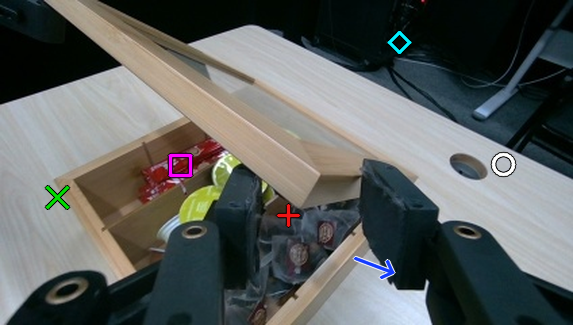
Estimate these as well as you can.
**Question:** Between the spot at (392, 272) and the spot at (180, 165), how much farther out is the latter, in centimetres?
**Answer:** Roughly 22.0 cm.

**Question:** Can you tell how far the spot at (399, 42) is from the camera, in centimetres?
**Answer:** Roughly 181.0 cm.

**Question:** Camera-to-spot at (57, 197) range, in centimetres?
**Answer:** Roughly 33.2 cm.

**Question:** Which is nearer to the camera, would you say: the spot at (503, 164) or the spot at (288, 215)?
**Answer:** The spot at (288, 215).

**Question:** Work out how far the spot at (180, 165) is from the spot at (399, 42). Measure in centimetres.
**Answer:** Roughly 187.0 cm.

